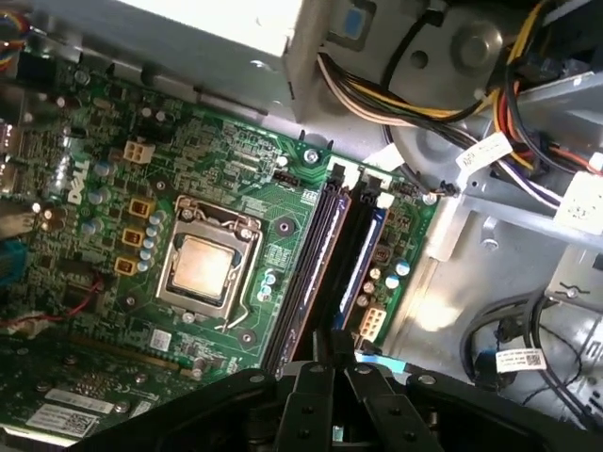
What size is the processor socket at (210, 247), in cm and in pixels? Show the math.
Actual size ≈ 6.5 cm
Endpoints: (191, 310), (223, 208)
Apparent size = √((223 − 191)² + (310 − 208)²) = 107 px
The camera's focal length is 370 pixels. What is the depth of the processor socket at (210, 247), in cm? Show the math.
Depth = focal length × actual size ÷ apparent size = 370 × 6.5 ÷ 107 = 22.5 cm
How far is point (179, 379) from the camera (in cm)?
22.3
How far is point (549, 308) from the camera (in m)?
0.244
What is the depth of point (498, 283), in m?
0.243
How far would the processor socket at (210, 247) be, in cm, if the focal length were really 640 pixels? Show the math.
Depth = focal length × actual size ÷ apparent size = 640 × 6.5 ÷ 107 = 38.9 cm
